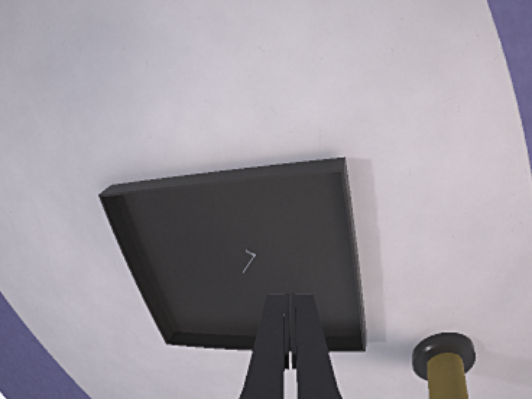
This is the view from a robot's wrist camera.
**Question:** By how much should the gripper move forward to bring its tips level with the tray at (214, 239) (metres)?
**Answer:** 0.260 metres

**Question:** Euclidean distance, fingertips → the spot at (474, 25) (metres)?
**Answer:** 0.301 metres

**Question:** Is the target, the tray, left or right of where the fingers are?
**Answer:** left

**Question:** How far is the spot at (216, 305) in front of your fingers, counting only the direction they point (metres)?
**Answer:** 0.254 metres

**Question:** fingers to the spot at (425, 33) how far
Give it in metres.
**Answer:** 0.280 metres

